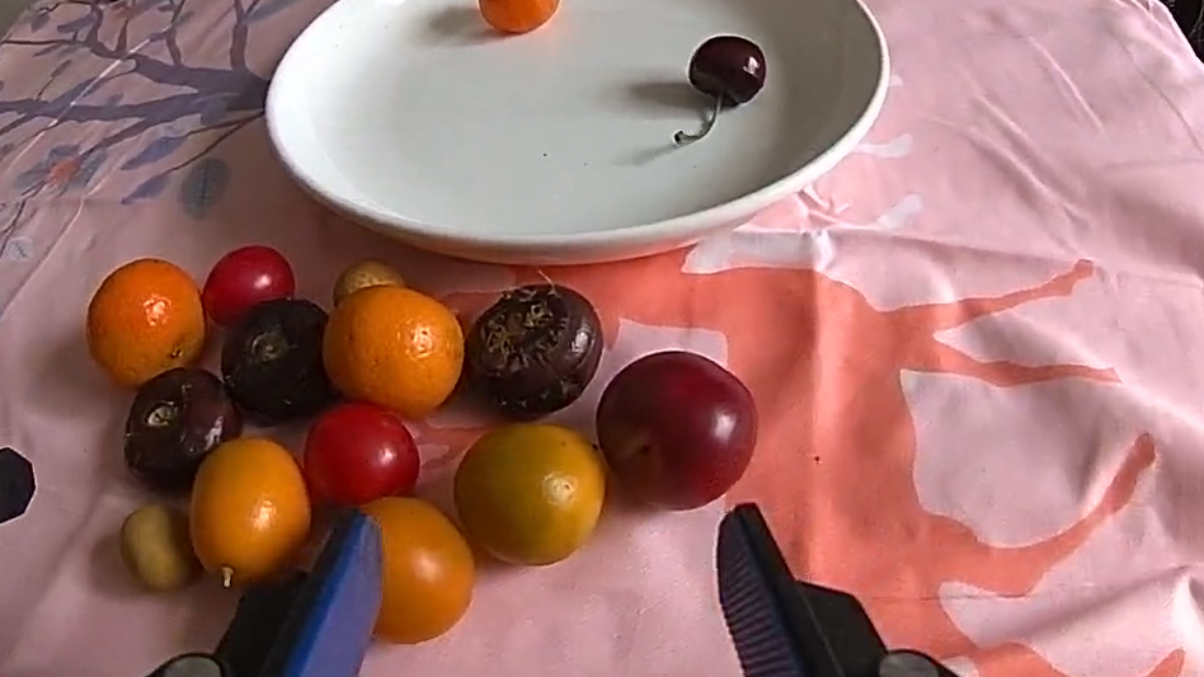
**Question:** Rebuilding this photo as paper cutout layers, should the red plum be placed in front of the dark cherry seen at (x=728, y=66)?
Options: no | yes
**Answer:** yes

**Question:** With depth measured from the camera, does `depth(the dark cherry seen at (x=728, y=66)) < depth(the red plum)` hold?
Options: no | yes
**Answer:** no

